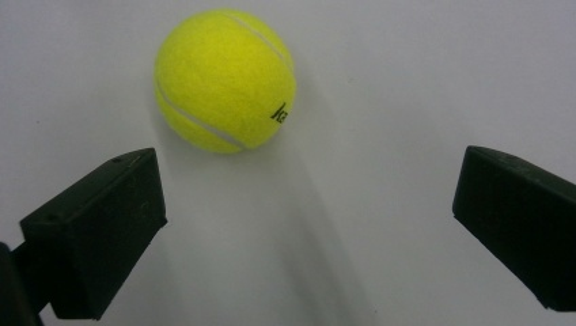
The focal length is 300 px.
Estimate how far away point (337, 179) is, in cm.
17.2
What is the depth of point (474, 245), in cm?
17.2
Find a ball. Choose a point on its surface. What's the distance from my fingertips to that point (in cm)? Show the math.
Where the fingertips would meet: pixel (310, 180), depth ≈ 11.2 cm
Ball: pixel (224, 80), depth ≈ 11.4 cm
Forward = object depth − fingertip depth = 11.4 − 11.2 = 0.2 cm
Right of the fingertips ≈ -3.3 cm
Down from the fingertips ≈ -3.8 cm
Straight-line distance = √(forward² + right² + down²) = √(0.2² + (-3.3)² + (-3.8)²) = 5.0 cm
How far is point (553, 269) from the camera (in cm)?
6.3
